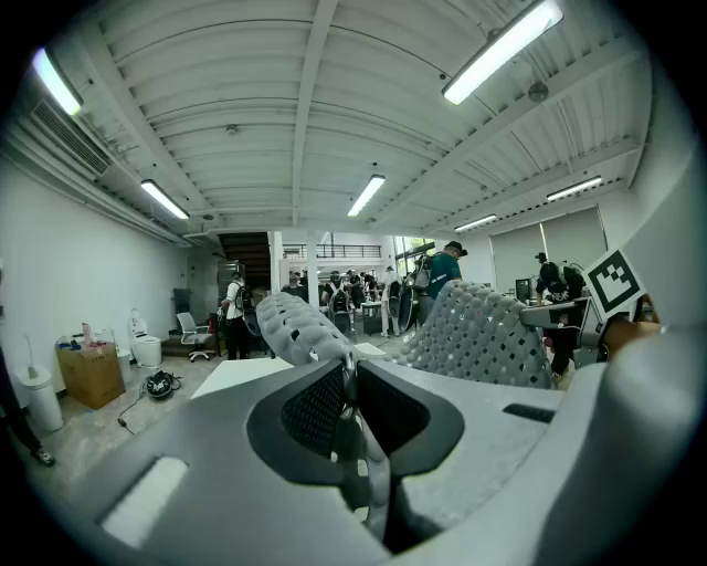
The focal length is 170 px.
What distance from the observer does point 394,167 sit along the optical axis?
6.672 feet

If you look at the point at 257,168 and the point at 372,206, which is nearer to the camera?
the point at 257,168

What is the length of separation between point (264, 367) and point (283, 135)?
221.7cm

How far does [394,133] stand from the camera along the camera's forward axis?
56.97 inches

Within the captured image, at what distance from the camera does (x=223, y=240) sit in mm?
3335

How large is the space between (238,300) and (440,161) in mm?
3622

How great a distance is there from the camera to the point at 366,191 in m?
2.149

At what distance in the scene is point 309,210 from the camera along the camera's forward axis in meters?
3.109

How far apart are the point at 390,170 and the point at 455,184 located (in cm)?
126.4

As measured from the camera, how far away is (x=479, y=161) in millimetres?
1751

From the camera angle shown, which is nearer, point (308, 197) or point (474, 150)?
point (474, 150)

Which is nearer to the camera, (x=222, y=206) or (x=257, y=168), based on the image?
(x=257, y=168)

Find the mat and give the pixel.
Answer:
(475, 333)

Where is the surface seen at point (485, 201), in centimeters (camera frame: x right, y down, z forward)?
(275.1, -167.5, 272.6)

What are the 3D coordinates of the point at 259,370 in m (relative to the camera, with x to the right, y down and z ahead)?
(-0.691, 0.654, 1.055)

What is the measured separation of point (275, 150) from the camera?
5.058 feet

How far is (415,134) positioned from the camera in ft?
4.721

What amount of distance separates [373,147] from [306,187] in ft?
3.953
